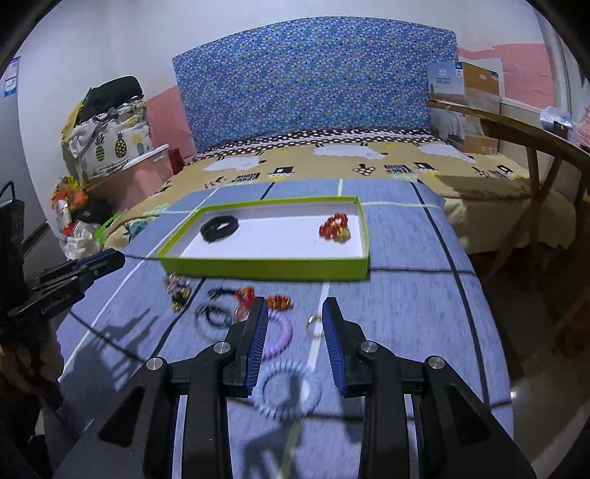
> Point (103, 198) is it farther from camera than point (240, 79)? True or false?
false
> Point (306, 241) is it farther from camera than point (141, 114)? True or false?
false
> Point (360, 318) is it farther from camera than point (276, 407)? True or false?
true
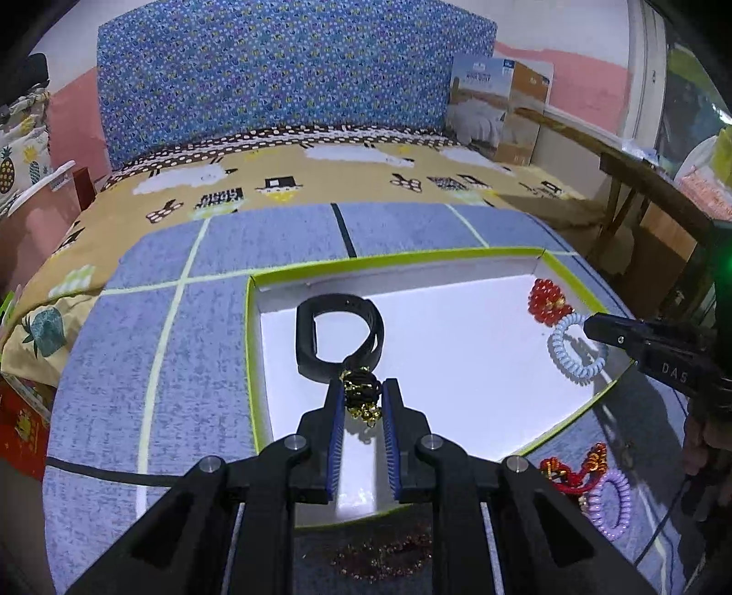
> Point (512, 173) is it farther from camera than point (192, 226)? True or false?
true
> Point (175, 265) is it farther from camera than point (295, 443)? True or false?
true
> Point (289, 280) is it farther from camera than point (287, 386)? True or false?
true
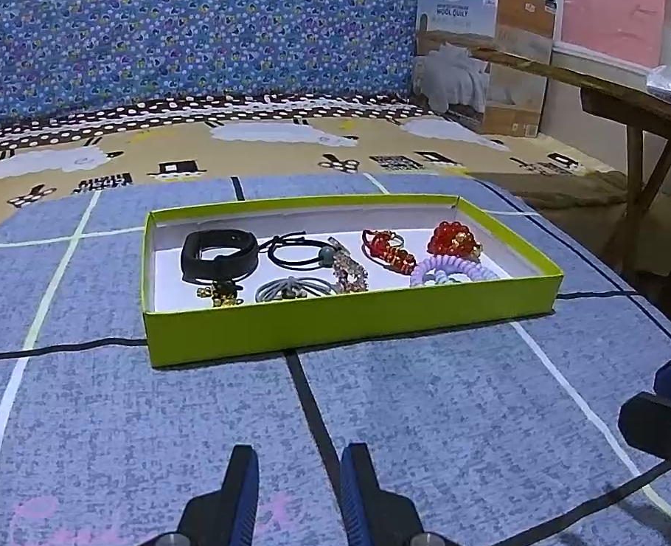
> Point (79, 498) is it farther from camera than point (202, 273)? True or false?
false
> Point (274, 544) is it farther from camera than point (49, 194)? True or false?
false
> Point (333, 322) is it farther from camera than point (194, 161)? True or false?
false
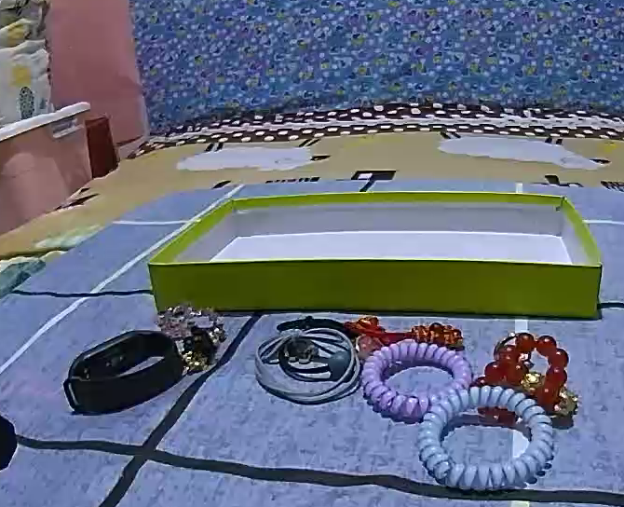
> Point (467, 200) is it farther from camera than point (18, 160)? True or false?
false
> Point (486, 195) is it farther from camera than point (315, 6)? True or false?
false
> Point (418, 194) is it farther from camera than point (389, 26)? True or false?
false
